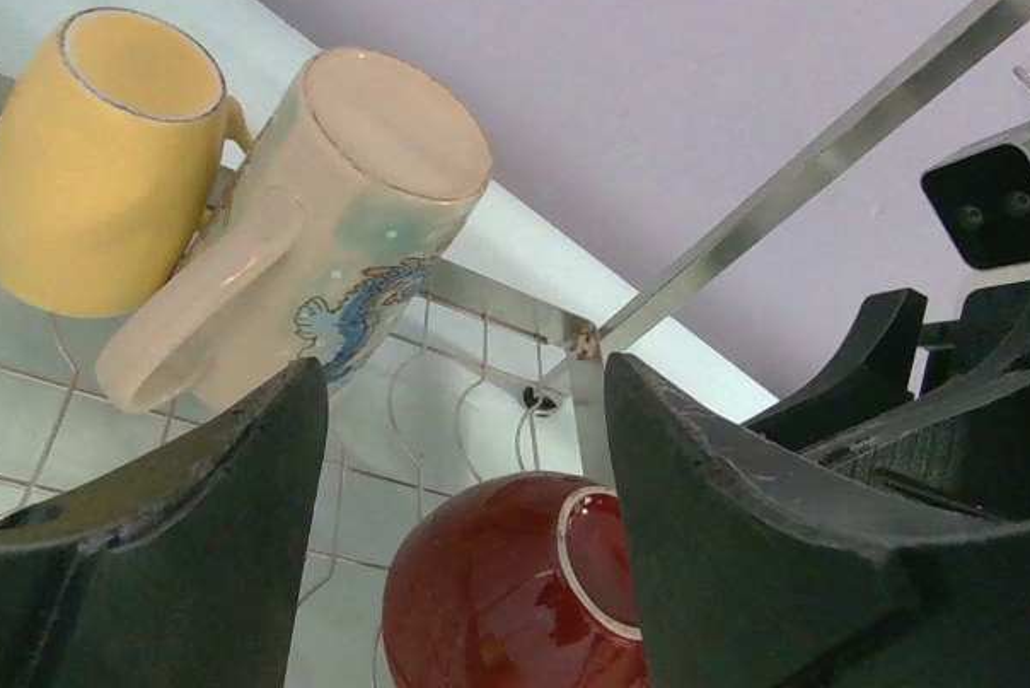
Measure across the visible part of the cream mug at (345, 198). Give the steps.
Real size ≈ 16.4 cm
Edges: (203, 399), (430, 79)
Apparent size = √((430 − 203)² + (399 − 79)²) = 392 px
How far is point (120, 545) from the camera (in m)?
0.06
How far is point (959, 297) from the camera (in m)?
0.58
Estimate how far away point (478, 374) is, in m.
0.47
